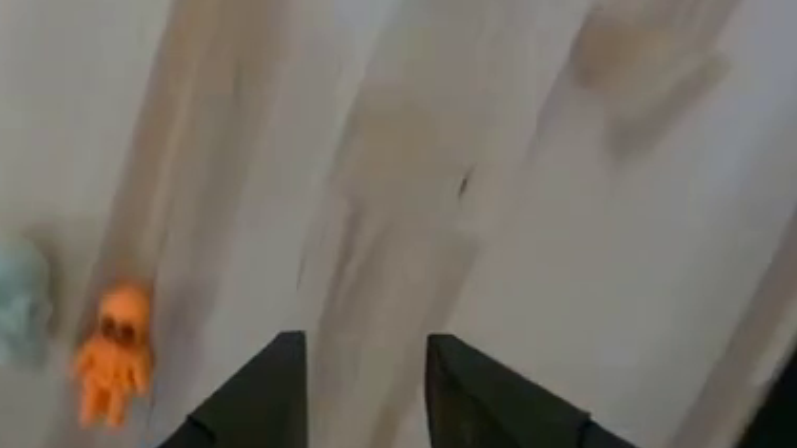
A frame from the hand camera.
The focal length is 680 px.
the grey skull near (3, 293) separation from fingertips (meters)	0.09
